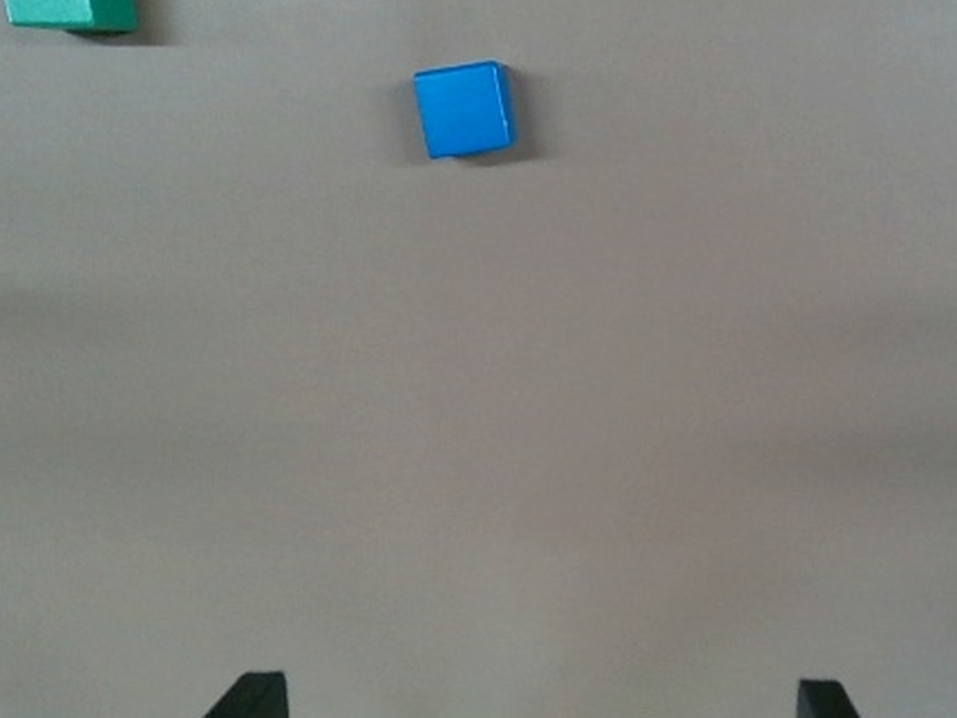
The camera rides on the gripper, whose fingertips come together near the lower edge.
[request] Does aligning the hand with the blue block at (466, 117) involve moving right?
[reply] No.
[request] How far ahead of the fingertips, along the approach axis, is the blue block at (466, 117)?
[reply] 369 millimetres.
